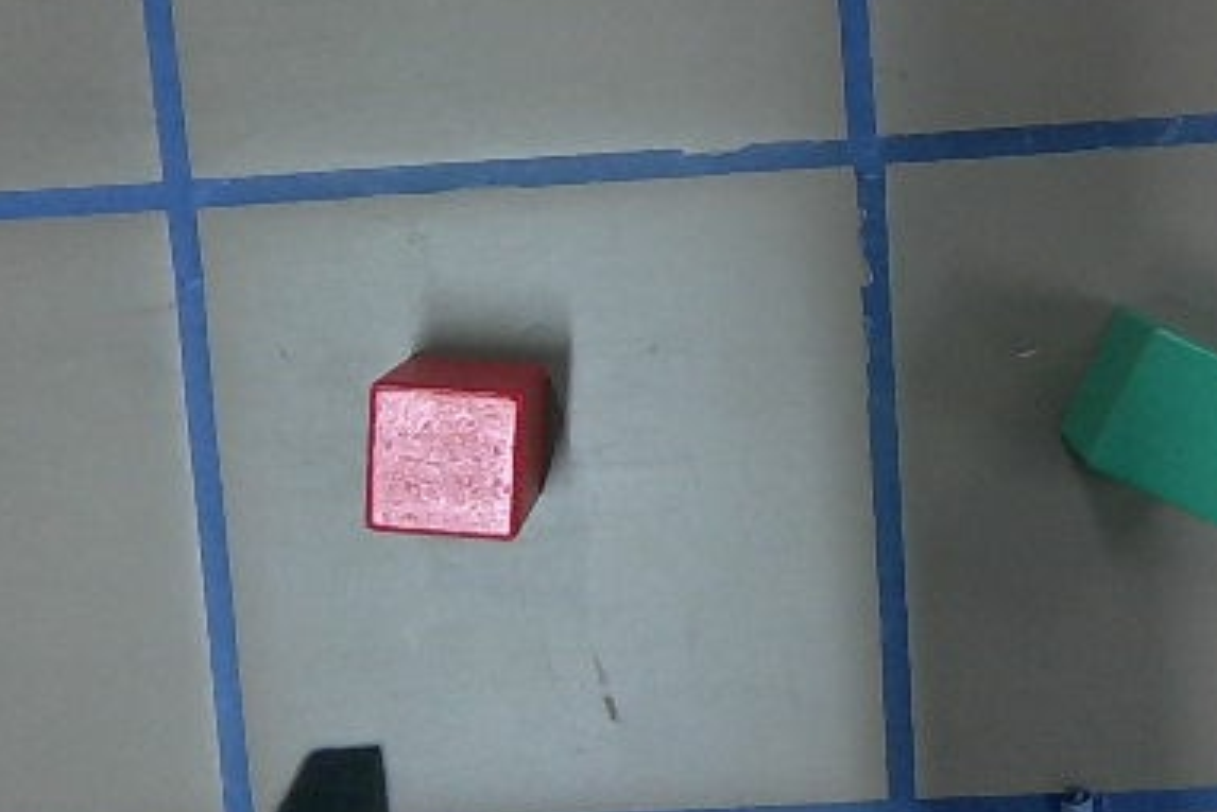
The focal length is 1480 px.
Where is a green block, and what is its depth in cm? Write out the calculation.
Location: (1167, 418)
Edges: (1142, 488), (1207, 350)
Apparent size = √((1207 - 1142)² + (488 - 350)²) = 153 px
Actual size ≈ 4.9 cm
Depth = focal length × actual size / apparent size = 1480 × 4.9 / 153 = 47.4 cm
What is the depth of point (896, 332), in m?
0.521
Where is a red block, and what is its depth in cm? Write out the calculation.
Location: (460, 425)
Edges: (370, 440), (548, 453)
Apparent size = √((548 - 370)² + (453 - 440)²) = 178 px
Actual size ≈ 6.1 cm
Depth = focal length × actual size / apparent size = 1480 × 6.1 / 178 = 50.7 cm
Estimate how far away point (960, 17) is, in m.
0.508
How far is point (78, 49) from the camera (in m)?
0.517
